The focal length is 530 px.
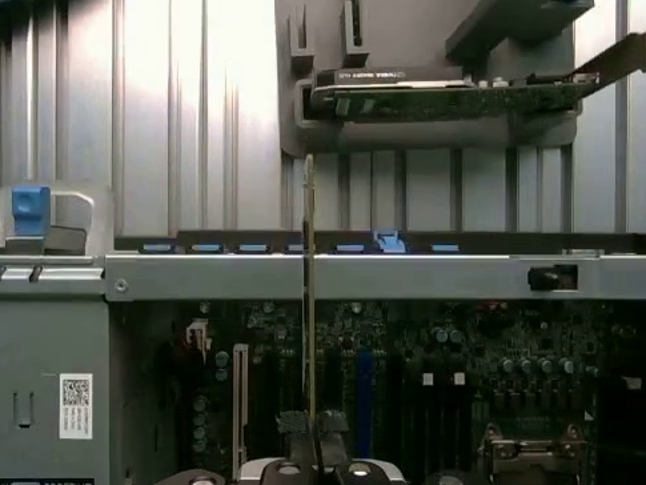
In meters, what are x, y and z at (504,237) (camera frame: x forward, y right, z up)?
(0.364, 0.122, 0.003)

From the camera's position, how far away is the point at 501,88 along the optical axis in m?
0.298

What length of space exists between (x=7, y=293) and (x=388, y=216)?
0.250 metres

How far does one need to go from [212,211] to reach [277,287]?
178 mm

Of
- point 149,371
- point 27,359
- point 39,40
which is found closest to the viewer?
point 27,359

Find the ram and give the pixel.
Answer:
[309, 275]

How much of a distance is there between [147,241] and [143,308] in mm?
115

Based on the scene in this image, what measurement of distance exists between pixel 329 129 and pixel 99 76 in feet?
0.543

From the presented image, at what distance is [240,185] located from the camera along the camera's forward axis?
36.4 centimetres

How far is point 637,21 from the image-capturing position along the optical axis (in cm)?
39.3

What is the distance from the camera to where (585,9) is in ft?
1.137

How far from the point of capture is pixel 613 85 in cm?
39.0

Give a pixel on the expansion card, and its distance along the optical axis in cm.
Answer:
(445,97), 30.9 cm

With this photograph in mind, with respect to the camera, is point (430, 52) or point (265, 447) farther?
point (430, 52)

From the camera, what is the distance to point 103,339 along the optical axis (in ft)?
0.648

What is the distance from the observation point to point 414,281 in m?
0.204

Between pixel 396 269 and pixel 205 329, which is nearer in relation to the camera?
pixel 396 269

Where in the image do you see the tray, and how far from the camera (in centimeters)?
[418, 8], 37.0 centimeters

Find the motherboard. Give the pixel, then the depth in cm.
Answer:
(458,369), 35.6 cm

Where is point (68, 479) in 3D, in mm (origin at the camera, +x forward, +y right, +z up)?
(195, -100, -93)

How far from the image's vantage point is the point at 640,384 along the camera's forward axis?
0.349 m
